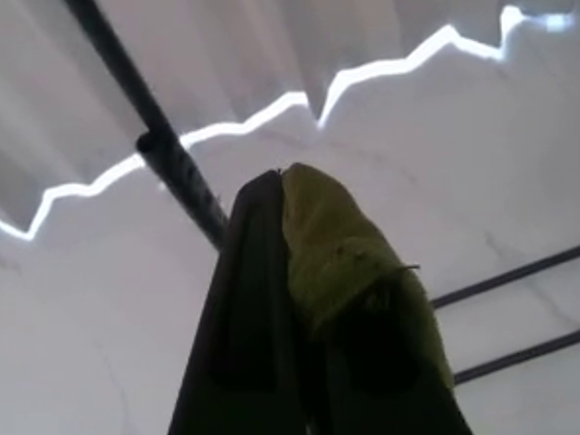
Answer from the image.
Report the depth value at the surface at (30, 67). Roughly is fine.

around 1.3 meters

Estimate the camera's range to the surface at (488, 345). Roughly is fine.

around 1.1 meters

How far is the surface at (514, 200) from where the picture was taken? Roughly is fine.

around 1.3 meters

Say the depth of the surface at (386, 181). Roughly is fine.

around 1.4 meters

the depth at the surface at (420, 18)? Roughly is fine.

around 1.4 meters

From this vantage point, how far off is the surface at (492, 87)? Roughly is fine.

around 1.4 meters

